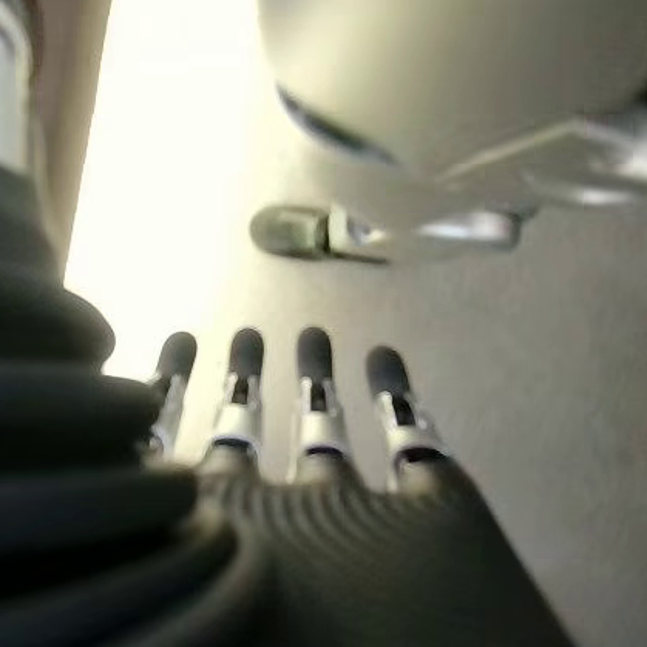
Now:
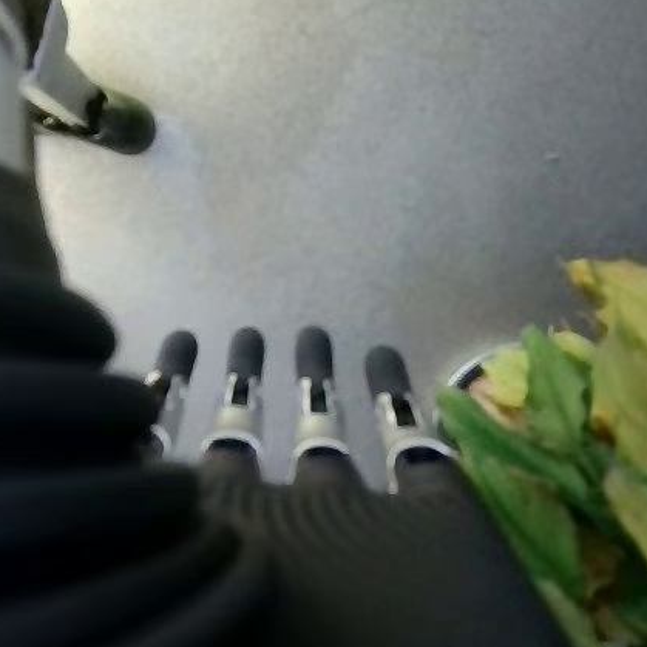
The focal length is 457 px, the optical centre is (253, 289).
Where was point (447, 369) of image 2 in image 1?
out of view
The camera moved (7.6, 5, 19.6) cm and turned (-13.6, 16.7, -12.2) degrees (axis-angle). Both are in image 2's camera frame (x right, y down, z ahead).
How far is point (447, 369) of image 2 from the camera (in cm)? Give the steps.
Match in image 1: out of view, so can't triangulate
Depth ≈ 62.2 cm
